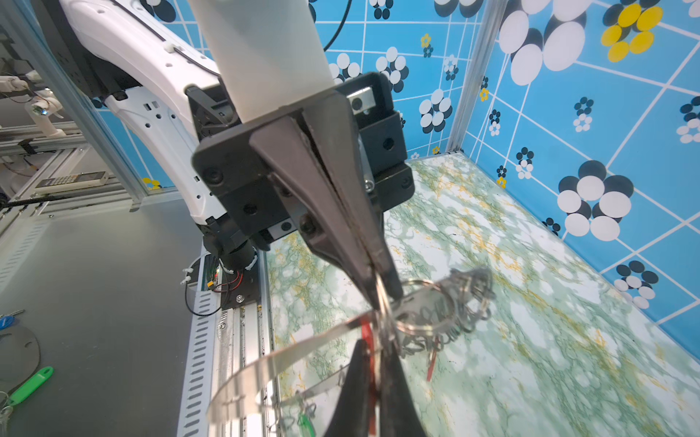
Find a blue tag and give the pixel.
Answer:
[8, 321]

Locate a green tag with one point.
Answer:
(32,384)

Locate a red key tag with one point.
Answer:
(365, 331)

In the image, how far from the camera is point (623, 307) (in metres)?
0.51

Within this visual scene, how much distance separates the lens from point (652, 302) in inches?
20.25

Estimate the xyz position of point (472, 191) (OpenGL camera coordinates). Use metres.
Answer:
(0.312, 0.057, -0.752)

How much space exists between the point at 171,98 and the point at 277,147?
239 mm

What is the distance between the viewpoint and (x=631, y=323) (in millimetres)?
484

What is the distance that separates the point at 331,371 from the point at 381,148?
39.1 cm

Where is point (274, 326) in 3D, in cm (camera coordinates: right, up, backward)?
(-17.4, -19.6, -44.7)

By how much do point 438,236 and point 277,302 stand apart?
39.4 centimetres

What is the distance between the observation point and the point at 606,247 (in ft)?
1.89

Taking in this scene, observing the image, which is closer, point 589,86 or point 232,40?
point 232,40

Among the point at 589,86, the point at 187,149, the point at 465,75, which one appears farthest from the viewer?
the point at 465,75

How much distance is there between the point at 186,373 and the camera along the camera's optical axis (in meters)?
0.39

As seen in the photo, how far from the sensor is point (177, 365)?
39.7 cm

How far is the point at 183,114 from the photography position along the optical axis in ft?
0.82

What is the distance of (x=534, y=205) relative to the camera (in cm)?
72.2

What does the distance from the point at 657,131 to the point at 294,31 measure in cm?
68.3

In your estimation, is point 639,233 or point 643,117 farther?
point 639,233

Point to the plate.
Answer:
(284, 351)
